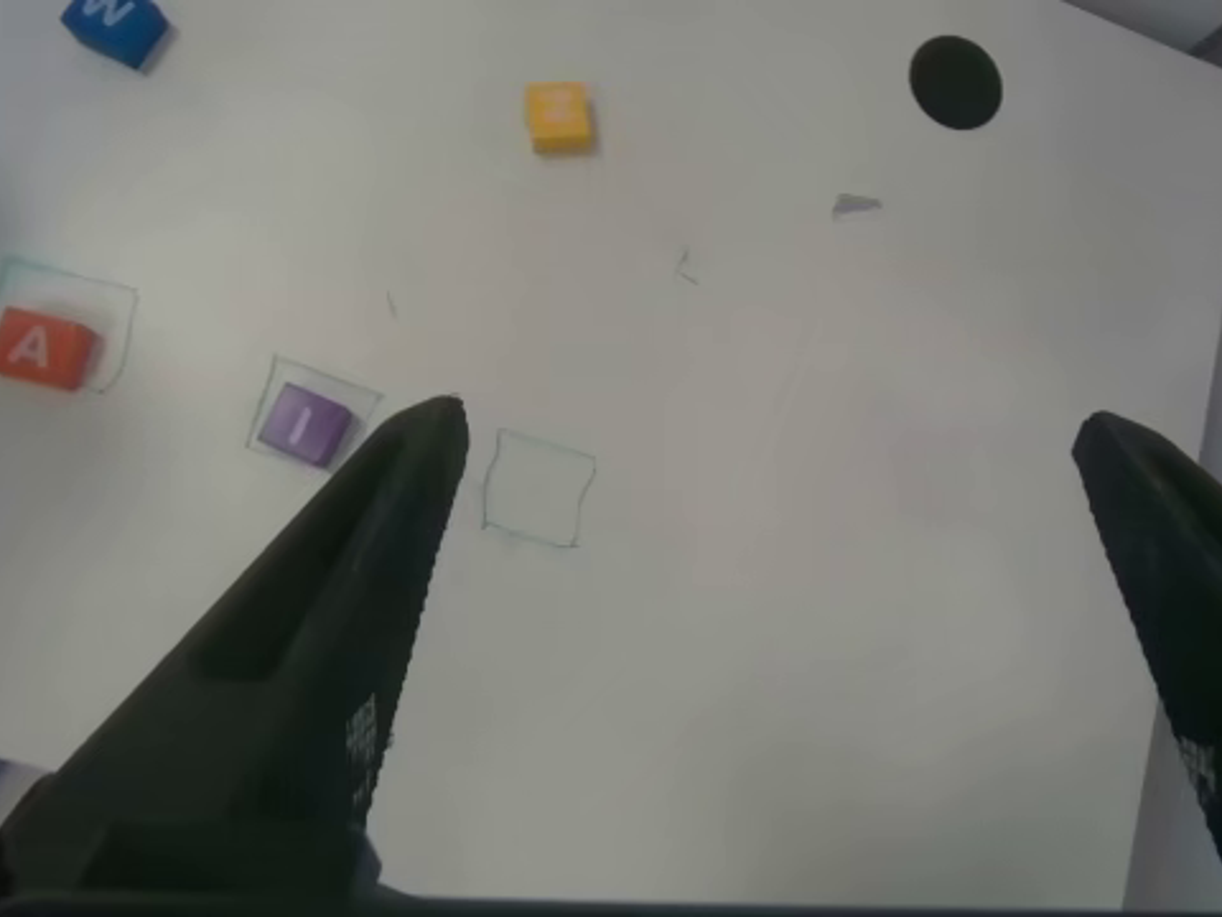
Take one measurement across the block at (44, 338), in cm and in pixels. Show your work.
Real span ≈ 2.9 cm
Endpoints: (34, 380), (50, 316)
Apparent span = √((50 − 34)² + (380 − 316)²) = 66 px
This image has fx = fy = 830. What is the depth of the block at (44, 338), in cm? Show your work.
Depth = focal length × real span ÷ apparent span = 830 × 2.9 ÷ 66 = 36.5 cm
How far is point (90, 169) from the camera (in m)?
0.386
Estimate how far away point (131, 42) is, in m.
0.384
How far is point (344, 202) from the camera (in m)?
0.407
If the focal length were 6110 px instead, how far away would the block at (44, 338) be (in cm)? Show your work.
Depth = focal length × real span ÷ apparent span = 6110 × 2.9 ÷ 66 = 268.5 cm
